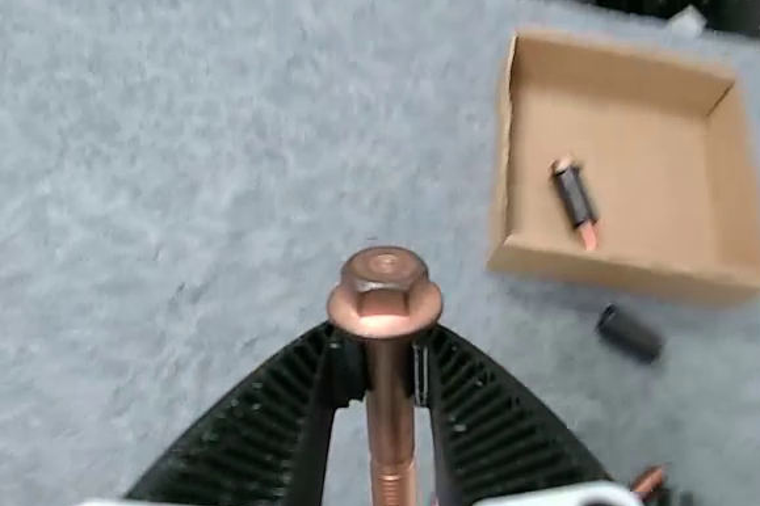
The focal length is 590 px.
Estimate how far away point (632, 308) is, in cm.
34.4
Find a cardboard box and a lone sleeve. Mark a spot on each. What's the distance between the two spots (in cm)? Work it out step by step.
Cardboard box: pixel (617, 272), depth ≈ 32.5 cm
Lone sleeve: pixel (629, 333), depth ≈ 32.3 cm
Offset in the image plane ≈ 3.4 cm
Depth offset = 32.5 - 32.3 = 0.2 cm
Total distance = √(offset in the image plane² + depth offset²) = √(3.4² + 0.2²) = 3.4 cm
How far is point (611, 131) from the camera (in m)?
0.404
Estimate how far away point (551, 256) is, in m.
0.320
